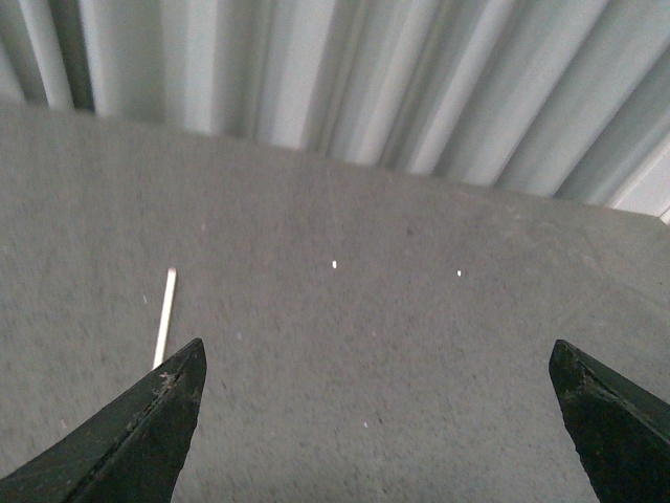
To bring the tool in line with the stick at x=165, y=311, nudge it left.
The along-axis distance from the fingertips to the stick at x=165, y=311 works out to 22 cm.
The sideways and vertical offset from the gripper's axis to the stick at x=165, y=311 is 16 cm to the left and 16 cm down.
